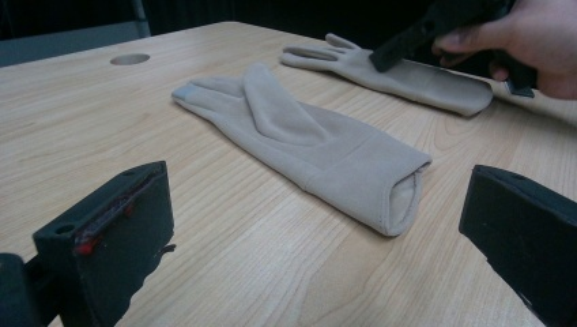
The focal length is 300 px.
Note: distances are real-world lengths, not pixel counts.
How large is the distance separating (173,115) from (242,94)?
0.068m

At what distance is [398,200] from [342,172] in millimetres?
42

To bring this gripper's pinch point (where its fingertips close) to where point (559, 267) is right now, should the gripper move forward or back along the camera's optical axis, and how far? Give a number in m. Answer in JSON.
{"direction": "back", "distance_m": 0.051}

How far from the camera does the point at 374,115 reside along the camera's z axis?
0.913 feet

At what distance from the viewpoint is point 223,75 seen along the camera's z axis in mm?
353

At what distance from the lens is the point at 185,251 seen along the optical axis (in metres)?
0.153

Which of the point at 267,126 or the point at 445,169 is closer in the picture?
the point at 445,169

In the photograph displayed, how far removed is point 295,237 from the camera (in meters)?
0.162

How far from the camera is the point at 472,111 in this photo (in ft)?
0.894

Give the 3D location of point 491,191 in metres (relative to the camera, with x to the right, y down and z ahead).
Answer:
(0.054, 0.007, 0.079)

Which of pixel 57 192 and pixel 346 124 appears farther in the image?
pixel 346 124

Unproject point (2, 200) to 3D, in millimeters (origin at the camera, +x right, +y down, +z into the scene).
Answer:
(-176, 23, 180)

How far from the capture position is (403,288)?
0.456 feet

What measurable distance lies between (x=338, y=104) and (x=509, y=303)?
209 millimetres

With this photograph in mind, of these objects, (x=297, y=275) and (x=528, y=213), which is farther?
(x=297, y=275)

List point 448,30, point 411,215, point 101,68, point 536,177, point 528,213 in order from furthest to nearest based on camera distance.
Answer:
point 101,68 → point 448,30 → point 536,177 → point 411,215 → point 528,213

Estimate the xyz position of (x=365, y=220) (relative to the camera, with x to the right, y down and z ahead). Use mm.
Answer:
(44, 32, 171)

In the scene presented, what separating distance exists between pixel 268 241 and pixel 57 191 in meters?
0.143

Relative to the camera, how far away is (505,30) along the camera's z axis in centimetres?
23.9

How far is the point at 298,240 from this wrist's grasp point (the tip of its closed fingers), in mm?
58

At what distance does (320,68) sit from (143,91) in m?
0.202

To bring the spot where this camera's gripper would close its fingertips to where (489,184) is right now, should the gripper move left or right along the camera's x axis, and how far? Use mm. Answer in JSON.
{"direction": "right", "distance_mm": 45}

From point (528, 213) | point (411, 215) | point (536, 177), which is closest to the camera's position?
point (528, 213)

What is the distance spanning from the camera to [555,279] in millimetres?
63

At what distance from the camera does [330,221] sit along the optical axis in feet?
0.564

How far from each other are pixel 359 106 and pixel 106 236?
0.862 ft

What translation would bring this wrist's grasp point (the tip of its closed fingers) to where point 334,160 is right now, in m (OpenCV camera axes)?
(0.024, -0.010, 0.106)
